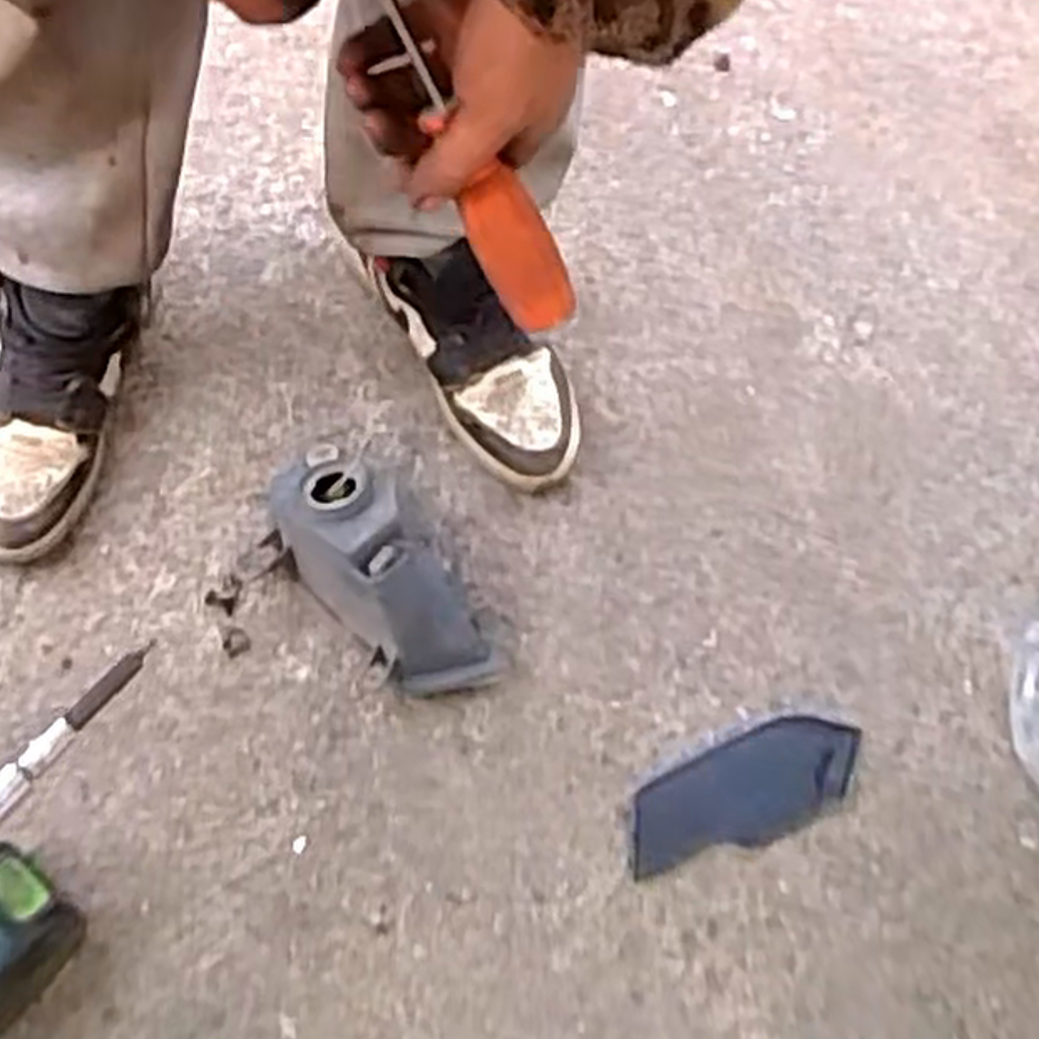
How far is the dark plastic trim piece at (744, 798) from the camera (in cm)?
84.0
